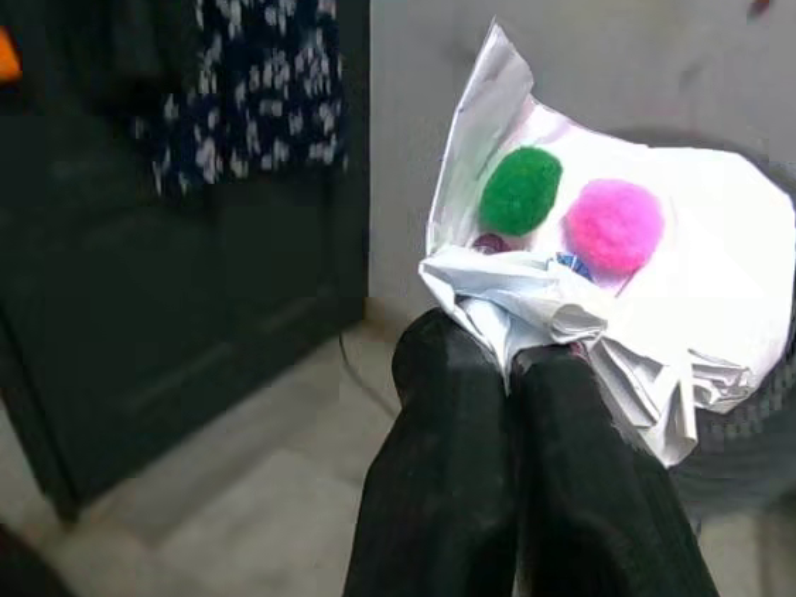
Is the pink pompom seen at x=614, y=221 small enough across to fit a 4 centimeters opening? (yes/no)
yes
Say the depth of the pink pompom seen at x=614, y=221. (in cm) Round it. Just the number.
11
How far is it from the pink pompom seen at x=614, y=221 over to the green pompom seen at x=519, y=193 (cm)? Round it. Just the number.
2
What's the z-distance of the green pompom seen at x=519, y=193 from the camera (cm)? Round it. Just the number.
11
